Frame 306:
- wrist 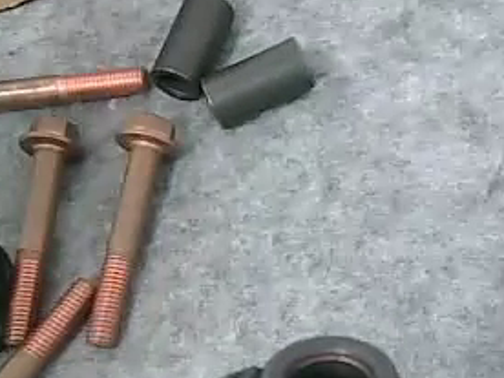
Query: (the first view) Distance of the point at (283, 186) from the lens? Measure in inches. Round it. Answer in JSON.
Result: {"answer_in": 11}
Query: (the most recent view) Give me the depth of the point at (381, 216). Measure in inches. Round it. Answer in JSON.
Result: {"answer_in": 10}
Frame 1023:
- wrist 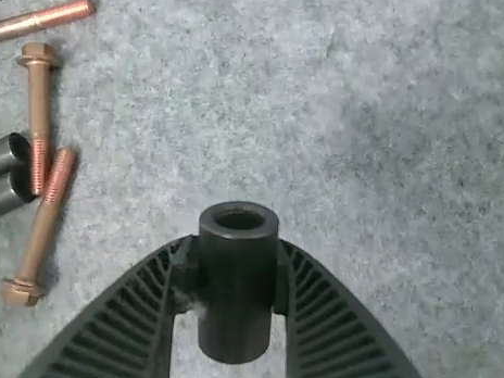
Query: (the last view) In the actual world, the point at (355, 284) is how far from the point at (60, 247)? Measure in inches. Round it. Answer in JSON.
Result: {"answer_in": 6}
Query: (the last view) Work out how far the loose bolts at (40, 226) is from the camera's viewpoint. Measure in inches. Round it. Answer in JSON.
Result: {"answer_in": 9}
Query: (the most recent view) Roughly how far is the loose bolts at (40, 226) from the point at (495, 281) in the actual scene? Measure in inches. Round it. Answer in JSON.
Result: {"answer_in": 8}
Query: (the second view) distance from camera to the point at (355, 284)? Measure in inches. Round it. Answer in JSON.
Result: {"answer_in": 8}
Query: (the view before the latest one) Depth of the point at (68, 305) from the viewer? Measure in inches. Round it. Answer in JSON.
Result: {"answer_in": 10}
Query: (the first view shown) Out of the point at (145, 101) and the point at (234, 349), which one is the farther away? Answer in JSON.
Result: {"answer": "point at (145, 101)"}
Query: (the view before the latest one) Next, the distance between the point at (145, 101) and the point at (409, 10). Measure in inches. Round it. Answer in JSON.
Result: {"answer_in": 4}
